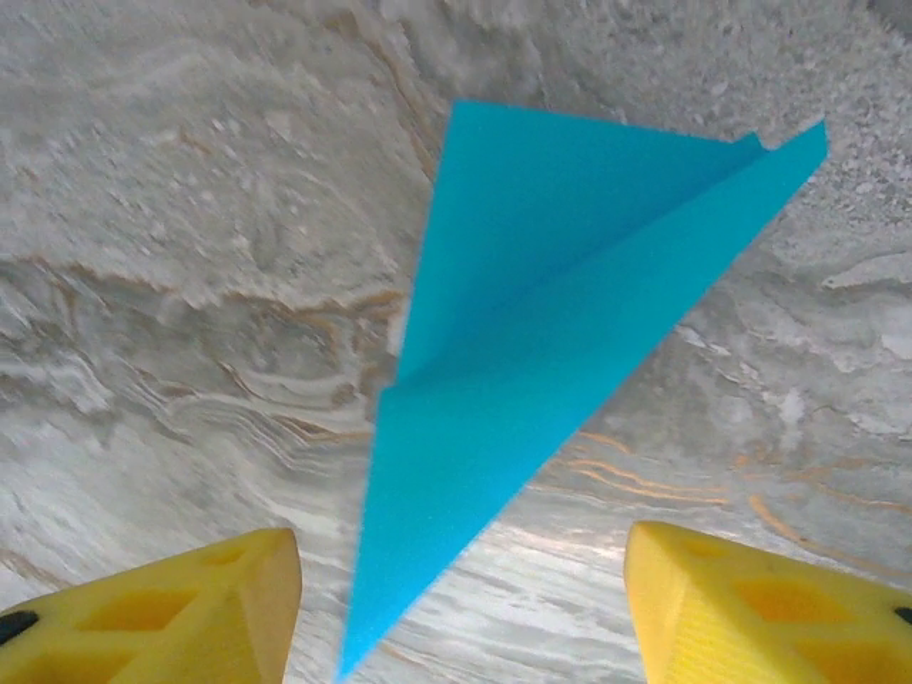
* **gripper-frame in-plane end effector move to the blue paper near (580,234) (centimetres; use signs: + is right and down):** (+3.3, -3.4)
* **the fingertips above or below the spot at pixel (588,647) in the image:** above
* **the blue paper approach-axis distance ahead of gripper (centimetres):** 8.1
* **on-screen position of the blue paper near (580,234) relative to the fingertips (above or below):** above
